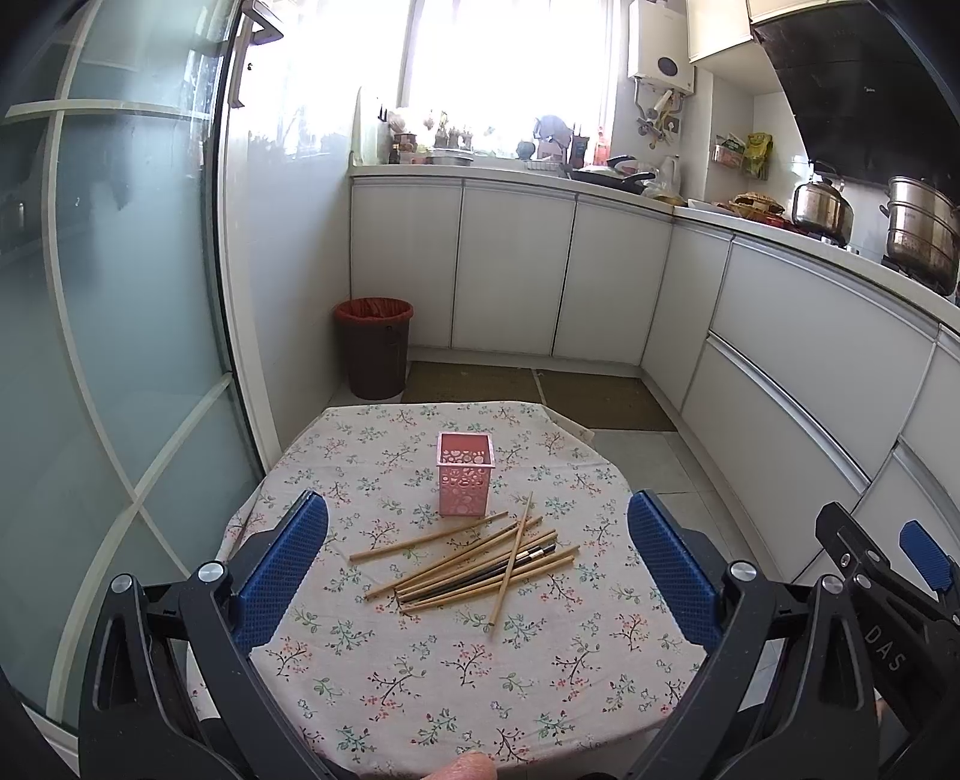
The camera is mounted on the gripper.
Looking at this photo, is the brown bin at 375,345 or the empty pink perforated holder at 464,474 farther from where the picture was taken? the brown bin
How far back from the lens is the floral tablecloth at 420,660 (cm)? A rough figure will do. Say it as you would aloud. thirty-three centimetres
Need to know how long the empty pink perforated holder at 464,474 is before moving on. Use cm. A rough figure will do. Say it as you would aloud. twelve centimetres
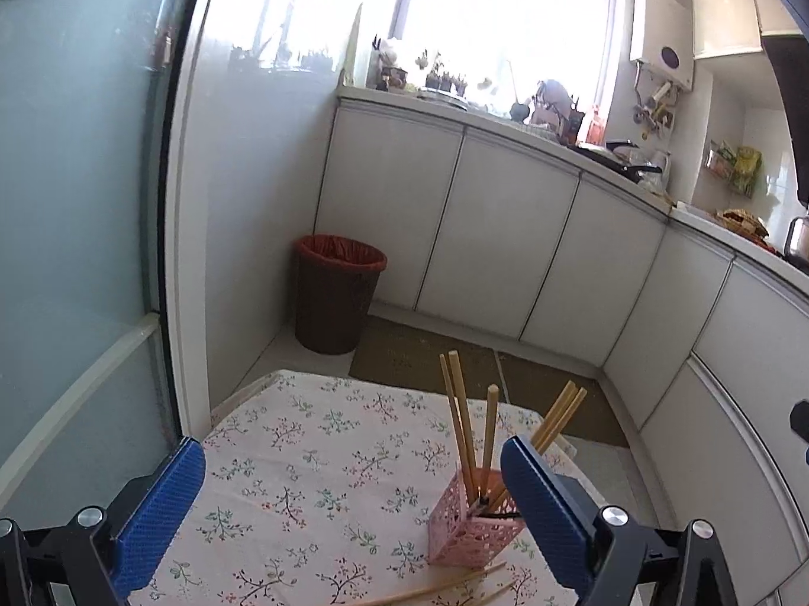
Looking at this photo, is the wastebasket at 334,302 or the tablecloth at 295,485 farther from where the picture was taken? the wastebasket
How far back from the lens is the lattice-cut utensil holder at 467,526 (cm)? A rough figure will do. Say it as you would aloud. thirty centimetres
